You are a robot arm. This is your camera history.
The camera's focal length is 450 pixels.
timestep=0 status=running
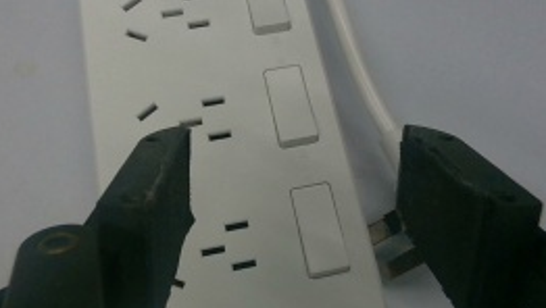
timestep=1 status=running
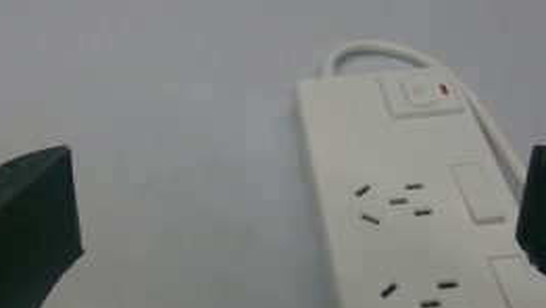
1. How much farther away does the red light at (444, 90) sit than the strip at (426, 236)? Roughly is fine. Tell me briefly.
Looks like 4 centimetres.
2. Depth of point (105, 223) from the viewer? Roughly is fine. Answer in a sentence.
It's about 22 centimetres away.
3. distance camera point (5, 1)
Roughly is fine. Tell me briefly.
Roughly 31 centimetres.
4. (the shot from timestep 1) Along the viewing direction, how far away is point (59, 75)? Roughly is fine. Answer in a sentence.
That's 27 centimetres.
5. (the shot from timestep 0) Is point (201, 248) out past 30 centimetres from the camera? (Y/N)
N
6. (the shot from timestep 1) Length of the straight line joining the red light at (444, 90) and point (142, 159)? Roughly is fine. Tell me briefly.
About 16 centimetres apart.
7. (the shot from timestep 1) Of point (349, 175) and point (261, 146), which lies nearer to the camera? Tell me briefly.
Point (349, 175), by the look of it.
